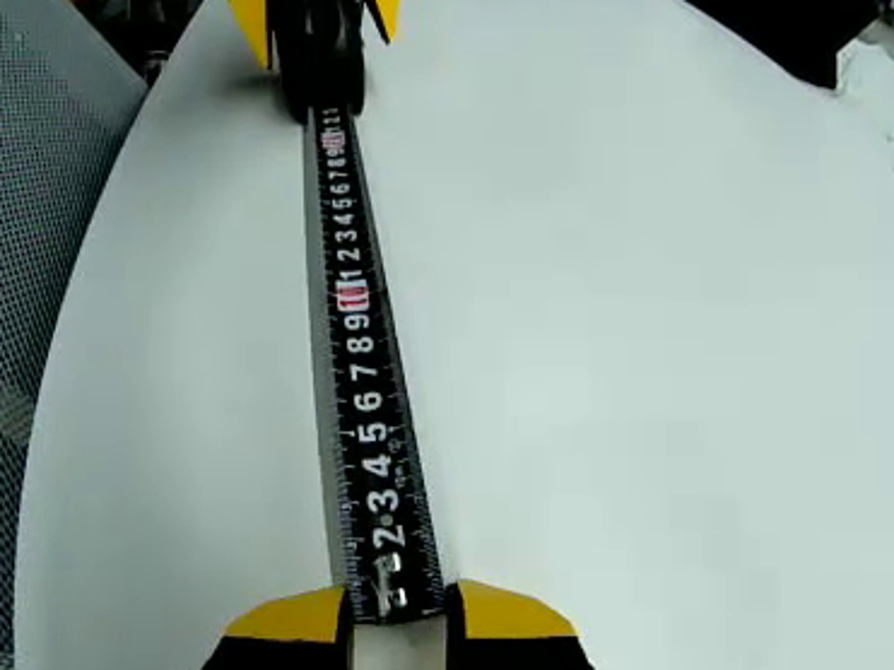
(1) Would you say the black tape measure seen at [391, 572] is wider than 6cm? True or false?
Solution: False.
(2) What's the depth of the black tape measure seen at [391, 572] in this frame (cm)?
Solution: 11.8cm.
